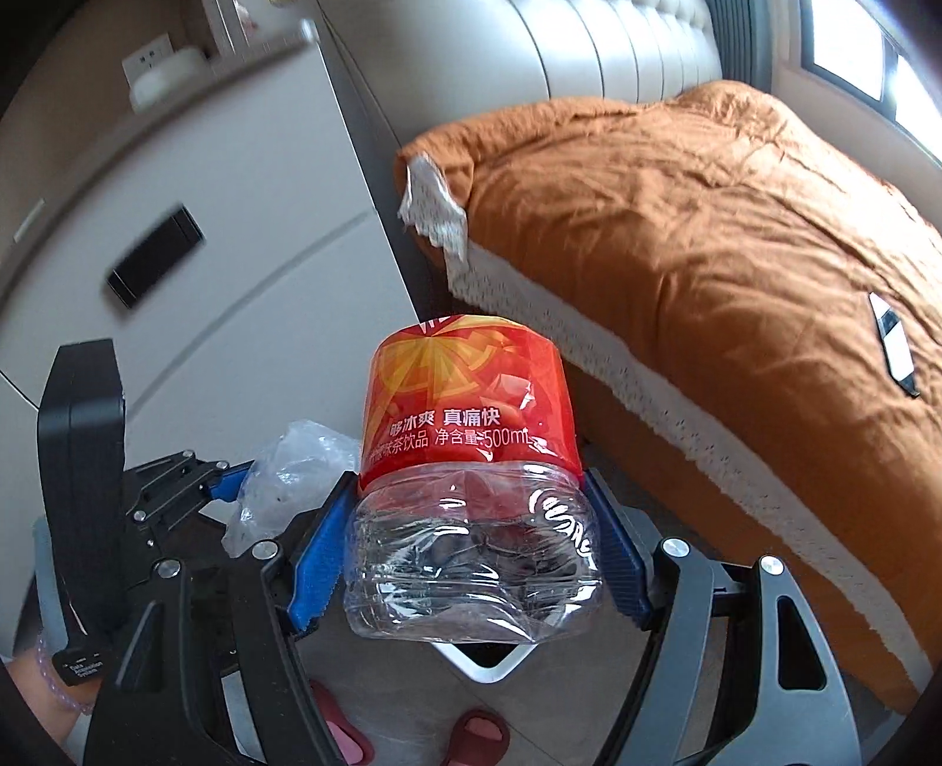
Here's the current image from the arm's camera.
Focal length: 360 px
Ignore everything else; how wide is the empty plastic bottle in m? 0.062
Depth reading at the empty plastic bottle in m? 0.084
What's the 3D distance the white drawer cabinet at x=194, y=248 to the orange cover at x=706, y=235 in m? 0.497
